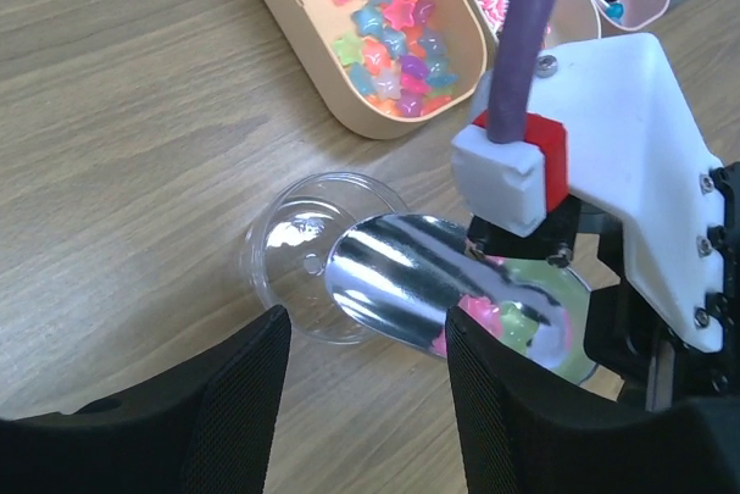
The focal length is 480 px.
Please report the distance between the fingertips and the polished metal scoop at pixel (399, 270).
55 mm
